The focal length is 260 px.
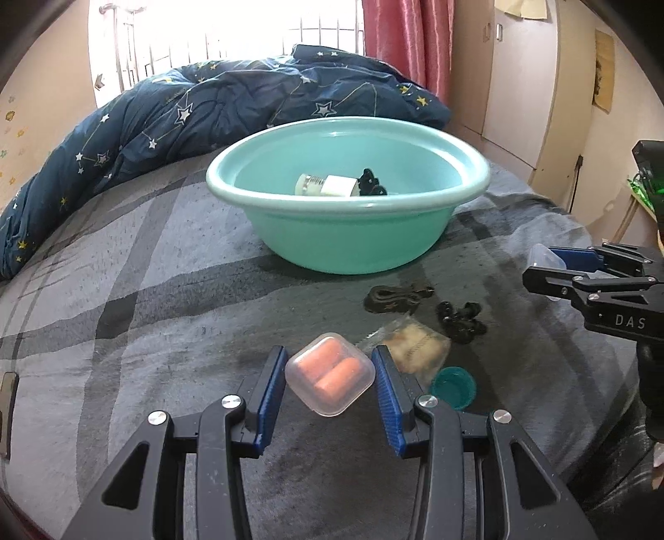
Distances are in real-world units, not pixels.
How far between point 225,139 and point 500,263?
24.36 inches

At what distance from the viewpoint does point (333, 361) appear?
110 millimetres

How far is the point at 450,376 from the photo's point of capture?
149mm

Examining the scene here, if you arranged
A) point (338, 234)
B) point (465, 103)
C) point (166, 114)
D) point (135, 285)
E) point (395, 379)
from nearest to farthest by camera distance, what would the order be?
point (395, 379), point (338, 234), point (135, 285), point (166, 114), point (465, 103)

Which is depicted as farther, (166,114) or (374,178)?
(166,114)

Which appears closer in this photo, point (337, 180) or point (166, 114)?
point (337, 180)

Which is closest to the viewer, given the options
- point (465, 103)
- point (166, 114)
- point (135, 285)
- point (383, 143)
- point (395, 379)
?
point (395, 379)

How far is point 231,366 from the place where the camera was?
6.61 inches

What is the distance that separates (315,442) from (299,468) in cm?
1.9

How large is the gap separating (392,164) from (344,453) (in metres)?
0.332

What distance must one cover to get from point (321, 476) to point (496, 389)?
0.129 metres

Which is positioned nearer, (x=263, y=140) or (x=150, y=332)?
(x=150, y=332)

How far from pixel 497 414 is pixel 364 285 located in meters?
0.160

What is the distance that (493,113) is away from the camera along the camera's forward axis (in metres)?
0.778

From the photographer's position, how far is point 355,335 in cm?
18.3

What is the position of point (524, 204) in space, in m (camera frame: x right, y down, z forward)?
(0.302, -0.128, 0.288)

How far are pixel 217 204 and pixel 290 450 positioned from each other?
322 millimetres

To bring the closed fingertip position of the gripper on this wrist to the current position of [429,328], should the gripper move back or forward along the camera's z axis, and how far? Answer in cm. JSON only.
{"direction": "forward", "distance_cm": 3.6}

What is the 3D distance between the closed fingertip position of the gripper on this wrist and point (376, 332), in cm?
5.8

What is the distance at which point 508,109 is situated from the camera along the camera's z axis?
2.251ft

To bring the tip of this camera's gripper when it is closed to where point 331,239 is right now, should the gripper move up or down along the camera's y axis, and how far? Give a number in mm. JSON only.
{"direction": "up", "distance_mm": 68}

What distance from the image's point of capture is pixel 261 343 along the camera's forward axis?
0.593ft

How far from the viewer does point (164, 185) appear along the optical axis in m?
0.408

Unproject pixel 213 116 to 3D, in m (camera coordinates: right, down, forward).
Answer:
(-0.265, -0.399, 0.452)

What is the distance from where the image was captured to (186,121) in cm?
42.0

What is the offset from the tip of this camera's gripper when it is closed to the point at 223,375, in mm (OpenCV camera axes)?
(-74, 28, 33)

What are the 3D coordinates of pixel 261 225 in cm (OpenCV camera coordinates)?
(-5.2, -4.9, 19.4)
